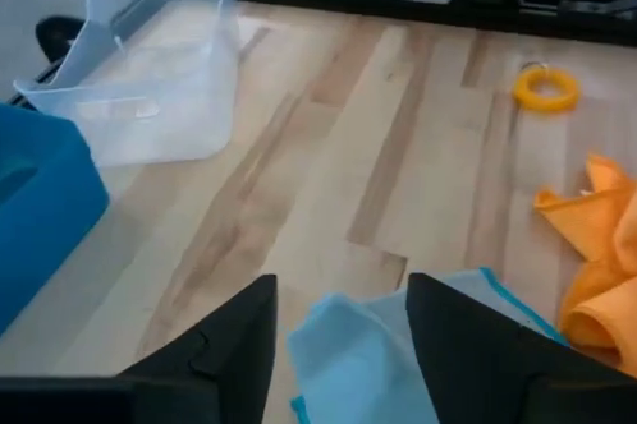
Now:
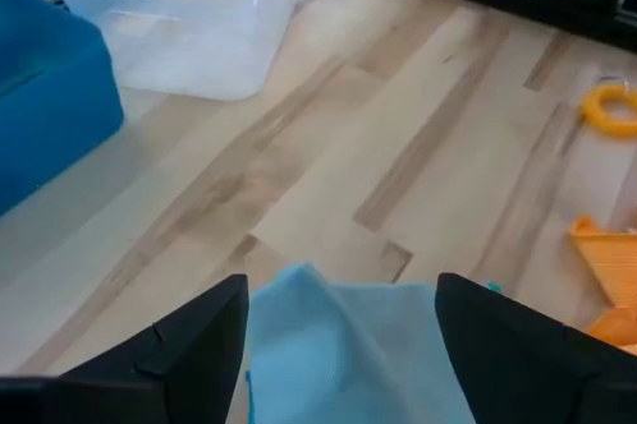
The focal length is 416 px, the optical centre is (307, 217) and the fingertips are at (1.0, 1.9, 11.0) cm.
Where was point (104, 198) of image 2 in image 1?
[112, 276]
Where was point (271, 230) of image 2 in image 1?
[278, 268]
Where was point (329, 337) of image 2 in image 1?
[372, 348]
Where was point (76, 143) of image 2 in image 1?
[71, 231]
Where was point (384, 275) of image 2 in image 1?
[389, 282]
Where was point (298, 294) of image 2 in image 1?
[335, 317]
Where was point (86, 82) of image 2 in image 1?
[71, 173]
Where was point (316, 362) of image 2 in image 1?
[365, 373]
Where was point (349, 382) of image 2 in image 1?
[395, 378]
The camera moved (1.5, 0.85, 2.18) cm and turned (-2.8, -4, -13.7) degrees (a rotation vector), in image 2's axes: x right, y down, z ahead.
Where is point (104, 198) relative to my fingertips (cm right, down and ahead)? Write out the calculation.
In image 1: (112, 276)
Lens distortion: small
Without the rotation = (112, 276) rotated by (2.8, 4, 13.7) degrees = (141, 211)
Shift in x = 141 - 104 = 37 px
Pixels from centre = 141 - 307 = -166 px
Depth = (focal length * move right - pixels from centre * move ahead) / shift = (416 * 1.5 - (-166) * 2.18) / 37 = (624 - (-361.88)) / 37 = 985.88 / 37 = 26.6 cm
Right of the camera = (x - centre x) * depth / focal length = (104 - 307) * 26.6 / 416 = -13.0 cm
Down from the camera = (y - centre y) * depth / focal length = (198 - 217) * 26.6 / 416 = -1.2 cm
From the fingertips = (right, down, depth) - fingertips = (-13.0, -1.2, 26.6) - (1.0, 1.9, 11.0) = (-14.0, -3.1, 15.6) cm
Between the fingers? no
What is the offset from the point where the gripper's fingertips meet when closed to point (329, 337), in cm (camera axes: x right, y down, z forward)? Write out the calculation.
In image 1: (372, 348)
Lens distortion: small
Without the rotation = (372, 348) rotated by (2.8, 4, 13.7) degrees = (370, 342)
Shift in x = 370 - 329 = 41 px
Pixels from centre = 370 - 307 = 63 px
Depth = (focal length * move right - pixels from centre * move ahead) / shift = (416 * 1.5 - 63 * 2.18) / 41 = (624 - 137.34) / 41 = 486.66 / 41 = 11.9 cm
Right of the camera = (x - centre x) * depth / focal length = (329 - 307) * 11.9 / 416 = 0.6 cm
Down from the camera = (y - centre y) * depth / focal length = (337 - 217) * 11.9 / 416 = 3.4 cm
From the fingertips = (right, down, depth) - fingertips = (0.6, 3.4, 11.9) - (1.0, 1.9, 11.0) = (-0.4, 1.5, 0.9) cm
Between the fingers? maybe
